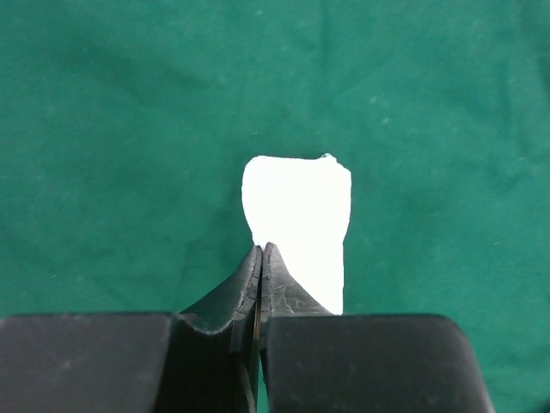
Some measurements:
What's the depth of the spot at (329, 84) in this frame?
Approximately 15.9 cm.

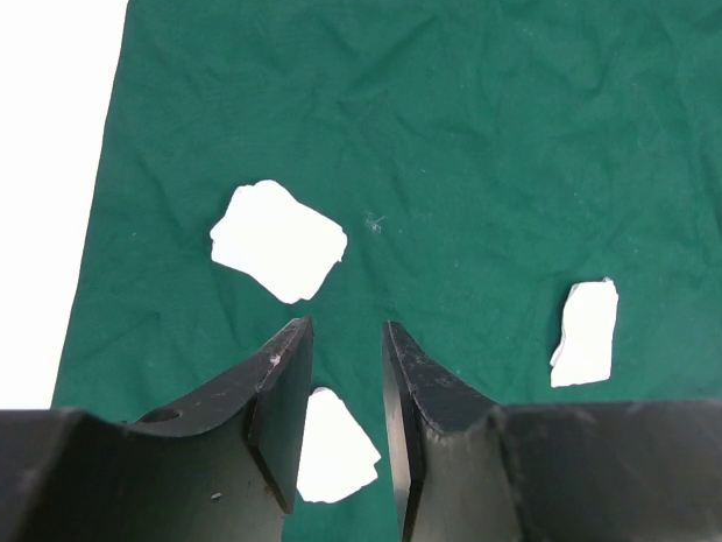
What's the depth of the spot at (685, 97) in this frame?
Approximately 33.1 cm.

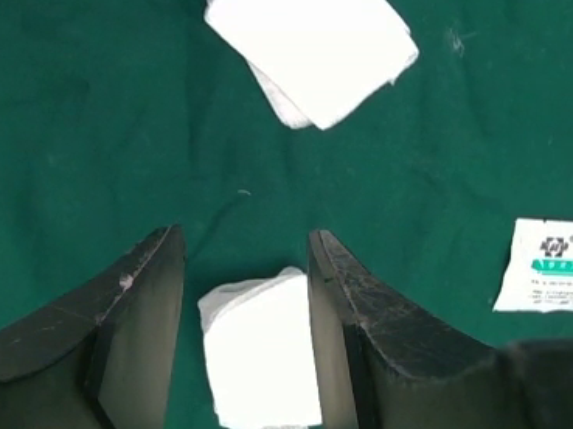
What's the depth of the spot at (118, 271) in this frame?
Approximately 11.3 cm.

